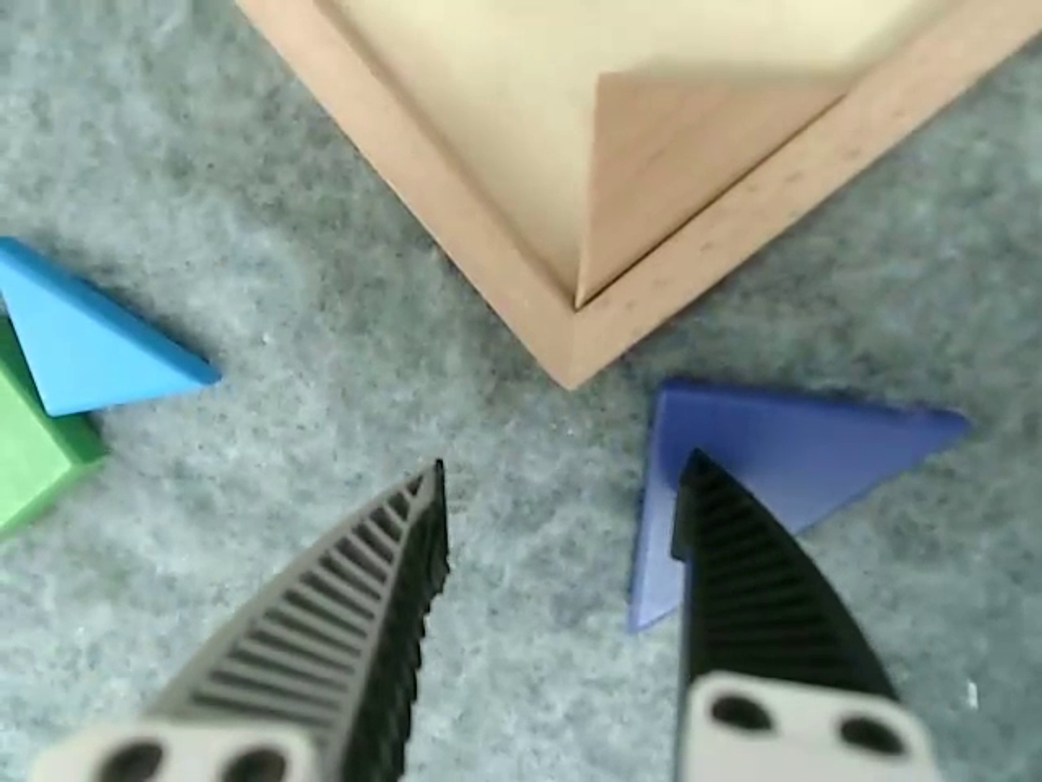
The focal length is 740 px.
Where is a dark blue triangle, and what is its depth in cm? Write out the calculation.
Pixel: (798, 458)
Edge pixels: (713, 383), (801, 530)
Size in pixels = sqrt((801 - 713)**2 + (530 - 383)**2) = 171 px
True size ~ 2.9 cm
Depth = focal length * true size / size in pixels = 740 * 2.9 / 171 = 12.5 cm
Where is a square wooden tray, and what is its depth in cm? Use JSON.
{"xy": [490, 263], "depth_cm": 11.0}
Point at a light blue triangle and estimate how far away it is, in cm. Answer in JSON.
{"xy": [82, 334], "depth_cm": 12.6}
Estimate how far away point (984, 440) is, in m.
0.119
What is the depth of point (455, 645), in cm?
14.0
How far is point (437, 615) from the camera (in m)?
0.139
